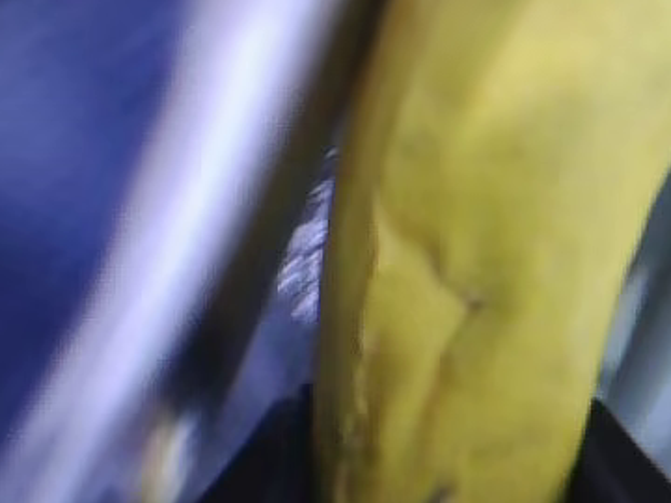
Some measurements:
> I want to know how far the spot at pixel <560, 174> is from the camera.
8.1 cm.
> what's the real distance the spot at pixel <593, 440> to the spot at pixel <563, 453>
1.0 cm.
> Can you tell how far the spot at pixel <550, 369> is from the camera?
8.6 cm.
